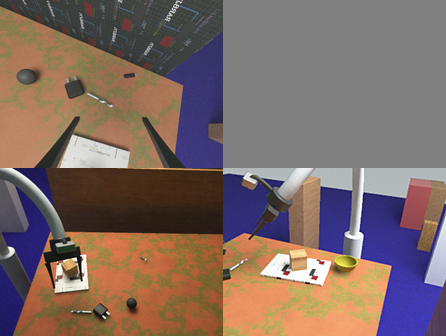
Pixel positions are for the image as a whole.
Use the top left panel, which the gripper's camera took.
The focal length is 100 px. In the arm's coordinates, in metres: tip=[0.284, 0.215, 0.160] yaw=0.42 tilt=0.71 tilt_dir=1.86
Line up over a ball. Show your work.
Ball: at (26, 76)
Spot straight below the gripper: (105, 121)
Gap right in the picture: about -0.205 m
Gap up in the picture: about 0.102 m
Picture right, in the arm's axes = (cos(yaw), sin(yaw)) = (cos(0.42), sin(0.42)) = (0.913, 0.408)
Picture up, in the arm's axes = (-sin(yaw), cos(yaw)) = (-0.408, 0.913)
Move = gap right * picture right + gap up * picture up = -0.205 * (0.913, 0.408) + 0.102 * (-0.408, 0.913) = (-0.229, 0.009) m
Goal = tip + move = (0.284, 0.215) + (-0.229, 0.009) = (0.055, 0.224) m
Distance to move = sqrt((-0.229)^2 + 0.009^2) = 0.229 m
Already lined up (within 0.02 m)? 0.229 >= 0.02, so no
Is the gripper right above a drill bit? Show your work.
Drill bit: at (98, 98)
Spot straight below the gripper: (105, 121)
Gap right in the picture: about -0.024 m
Gap up in the picture: about 0.059 m
Picture right, in the arm's axes = (cos(yaw), sin(yaw)) = (cos(0.42), sin(0.42)) = (0.913, 0.408)
Picture up, in the arm's axes = (-sin(yaw), cos(yaw)) = (-0.408, 0.913)
Move = gap right * picture right + gap up * picture up = -0.024 * (0.913, 0.408) + 0.059 * (-0.408, 0.913) = (-0.046, 0.044) m
Goal = tip + move = (0.284, 0.215) + (-0.046, 0.044) = (0.238, 0.259) m
Distance to move = sqrt((-0.046)^2 + 0.044^2) = 0.064 m
Lined up (within 0.02 m)? 0.064 >= 0.02, so no
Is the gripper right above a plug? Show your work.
Plug: at (74, 88)
Spot straight below the gripper: (105, 121)
Gap right in the picture: about -0.090 m
Gap up in the picture: about 0.082 m
Picture right, in the arm's axes = (cos(yaw), sin(yaw)) = (cos(0.42), sin(0.42)) = (0.913, 0.408)
Picture up, in the arm's axes = (-sin(yaw), cos(yaw)) = (-0.408, 0.913)
Move = gap right * picture right + gap up * picture up = -0.090 * (0.913, 0.408) + 0.082 * (-0.408, 0.913) = (-0.116, 0.038) m
Goal = tip + move = (0.284, 0.215) + (-0.116, 0.038) = (0.168, 0.253) m
Distance to move = sqrt((-0.116)^2 + 0.038^2) = 0.122 m
Lined up (within 0.02 m)? 0.122 >= 0.02, so no
